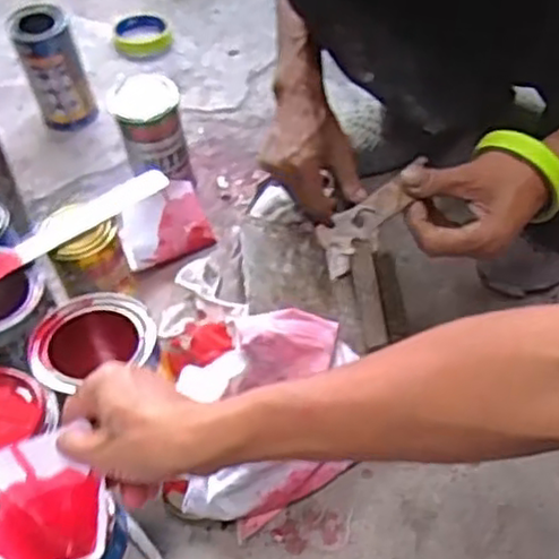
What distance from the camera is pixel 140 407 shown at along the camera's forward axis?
1.534 feet

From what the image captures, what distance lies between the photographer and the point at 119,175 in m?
0.993

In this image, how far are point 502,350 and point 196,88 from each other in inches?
31.48

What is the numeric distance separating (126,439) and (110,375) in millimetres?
52

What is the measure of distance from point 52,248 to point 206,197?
26.4 cm

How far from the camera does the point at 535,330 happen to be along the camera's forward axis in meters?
0.376

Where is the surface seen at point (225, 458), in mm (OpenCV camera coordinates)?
(-31, 109, 449)

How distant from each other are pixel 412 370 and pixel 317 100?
49.7 cm

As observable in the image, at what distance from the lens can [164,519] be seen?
0.676 meters

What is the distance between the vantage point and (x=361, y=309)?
795 mm

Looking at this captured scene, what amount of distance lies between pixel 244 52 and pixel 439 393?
2.761 feet

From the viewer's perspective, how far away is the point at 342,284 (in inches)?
32.97

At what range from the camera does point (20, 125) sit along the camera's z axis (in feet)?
3.522

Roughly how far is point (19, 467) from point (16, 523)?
40 mm

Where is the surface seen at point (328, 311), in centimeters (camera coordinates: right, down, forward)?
(5.6, 3.9, 82.1)

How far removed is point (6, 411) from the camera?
0.622 meters

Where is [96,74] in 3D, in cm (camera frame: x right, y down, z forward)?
(-24.1, -26.8, 112.2)

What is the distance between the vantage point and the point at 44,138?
3.448ft
